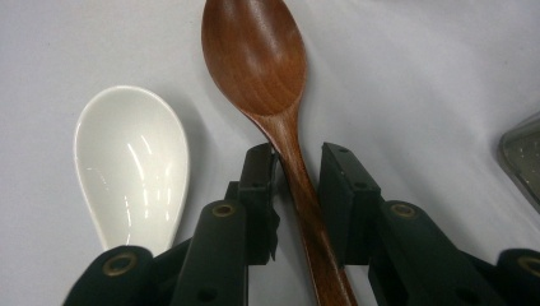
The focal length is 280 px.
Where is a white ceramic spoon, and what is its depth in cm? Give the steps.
Pixel: (131, 156)
Edges: (76, 163), (187, 176)
Size in pixels = sqrt((187 - 76)**2 + (176 - 163)**2) = 112 px
Real size ~ 4.0 cm
Depth = focal length * real size / size in pixels = 280 * 4.0 / 112 = 10.0 cm
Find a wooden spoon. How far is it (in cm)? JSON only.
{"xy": [252, 38], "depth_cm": 9.9}
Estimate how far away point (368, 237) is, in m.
0.067
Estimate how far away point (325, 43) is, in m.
0.128
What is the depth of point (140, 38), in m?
0.131
